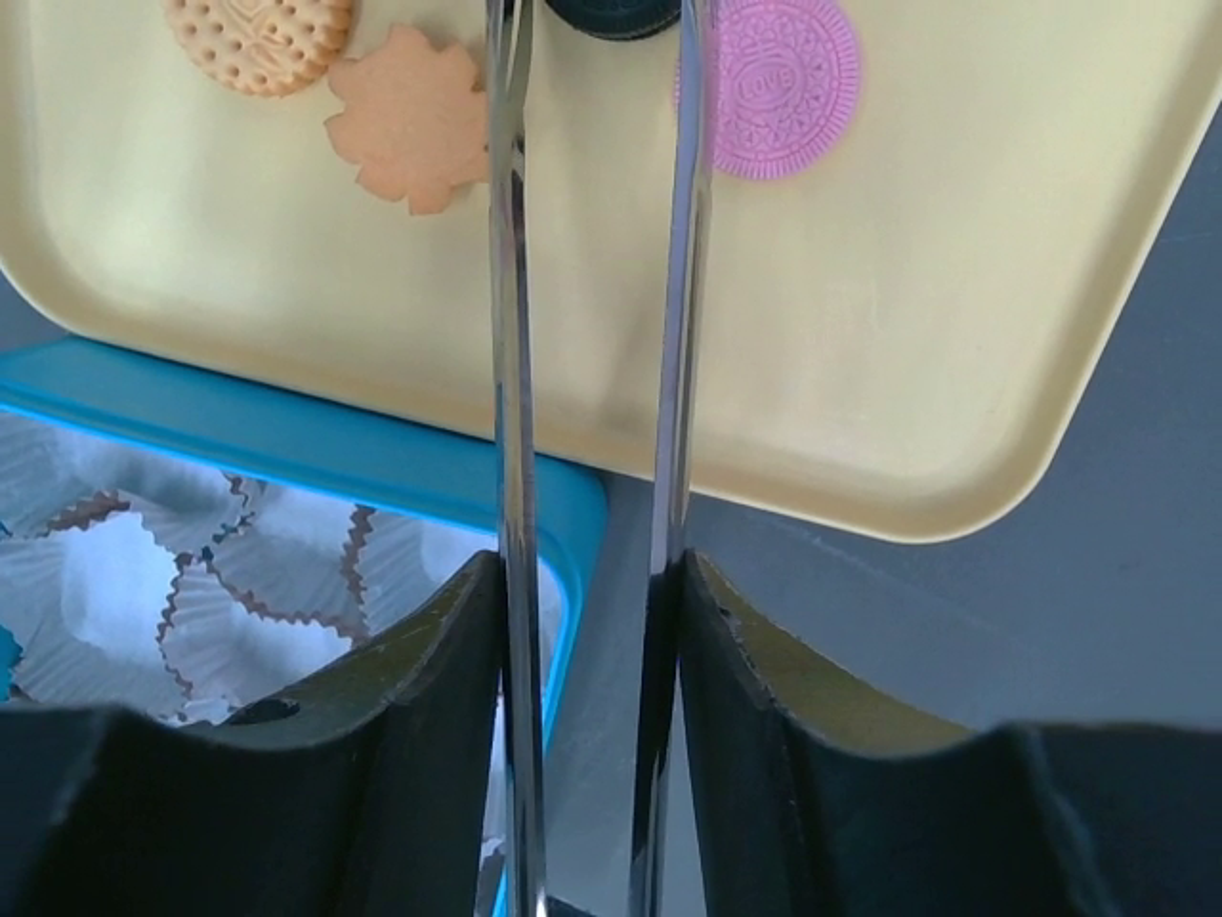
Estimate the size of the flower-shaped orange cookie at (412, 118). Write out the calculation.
Actual span ≈ 3.7 cm
Edge pixels: (372, 53), (456, 188)
Span in pixels = √((456 − 372)² + (188 − 53)²) = 159 px
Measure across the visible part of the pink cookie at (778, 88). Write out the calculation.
Actual span ≈ 3.4 cm
Edge pixels: (719, 88), (859, 90)
Span in pixels = √((859 − 719)² + (90 − 88)²) = 140 px
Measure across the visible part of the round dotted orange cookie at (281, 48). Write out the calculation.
Actual span ≈ 4.1 cm
Edge pixels: (184, 48), (340, 48)
Span in pixels = 340 − 184 = 156 px
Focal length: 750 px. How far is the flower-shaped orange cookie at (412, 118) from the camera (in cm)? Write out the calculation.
Distance from the camera = focal length × actual span ÷ span in pixels = 750 × 3.7 ÷ 159 = 17.5 cm
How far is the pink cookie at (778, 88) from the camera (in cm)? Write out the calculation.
Distance from the camera = focal length × actual span ÷ span in pixels = 750 × 3.4 ÷ 140 = 18.2 cm
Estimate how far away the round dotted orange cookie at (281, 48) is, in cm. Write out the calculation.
Distance from the camera = focal length × actual span ÷ span in pixels = 750 × 4.1 ÷ 156 = 19.7 cm
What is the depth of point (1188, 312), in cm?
19.5
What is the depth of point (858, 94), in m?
0.181
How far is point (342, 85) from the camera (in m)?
0.186
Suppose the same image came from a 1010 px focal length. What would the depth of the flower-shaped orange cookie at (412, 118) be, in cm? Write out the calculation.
Distance from the camera = focal length × actual span ÷ span in pixels = 1010 × 3.7 ÷ 159 = 23.5 cm
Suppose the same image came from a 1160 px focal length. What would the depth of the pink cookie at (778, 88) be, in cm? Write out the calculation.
Distance from the camera = focal length × actual span ÷ span in pixels = 1160 × 3.4 ÷ 140 = 28.2 cm
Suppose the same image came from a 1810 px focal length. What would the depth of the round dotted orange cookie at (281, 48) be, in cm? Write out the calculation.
Distance from the camera = focal length × actual span ÷ span in pixels = 1810 × 4.1 ÷ 156 = 47.6 cm
